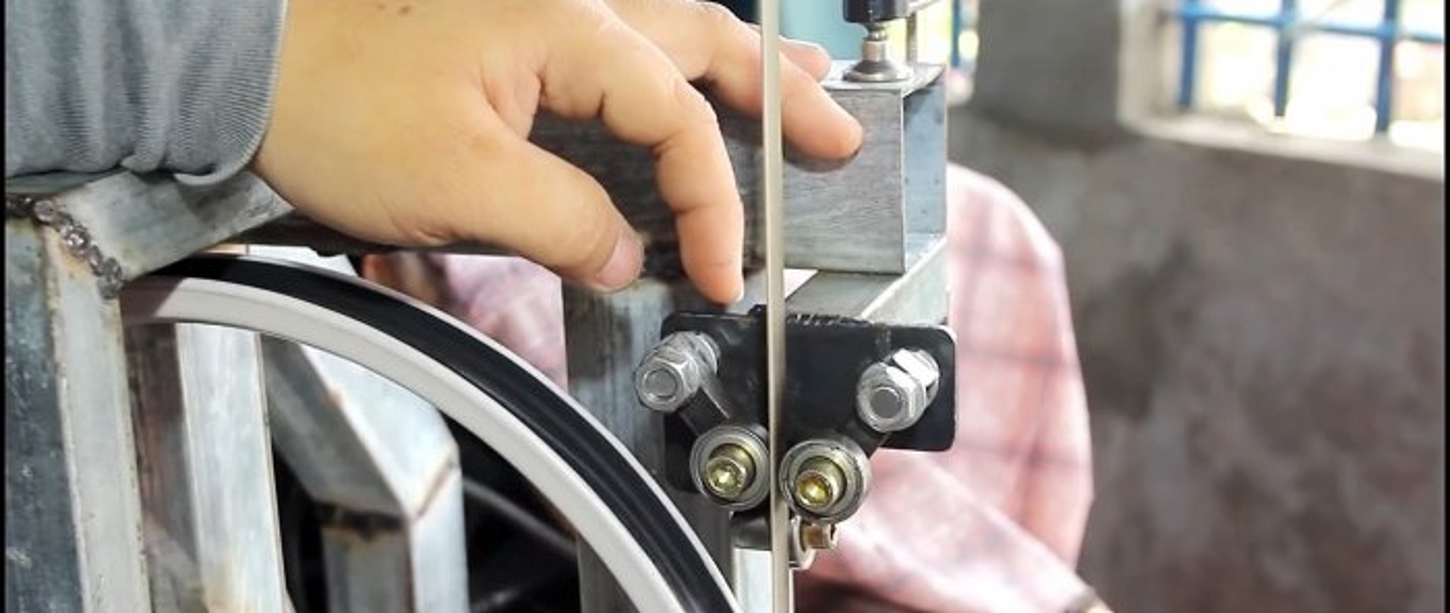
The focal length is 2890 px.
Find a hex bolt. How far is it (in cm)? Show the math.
Position in the image: (897, 390)
Opposite edges: (864, 421), (931, 357)
Apparent span = √((931 − 864)² + (421 − 357)²) = 93 px
Actual span ≈ 2.2 cm
Distance = focal length × actual span ÷ apparent span = 2890 × 2.2 ÷ 93 = 68.4 cm
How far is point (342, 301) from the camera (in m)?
0.748
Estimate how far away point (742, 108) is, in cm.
74.1
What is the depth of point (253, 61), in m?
0.691
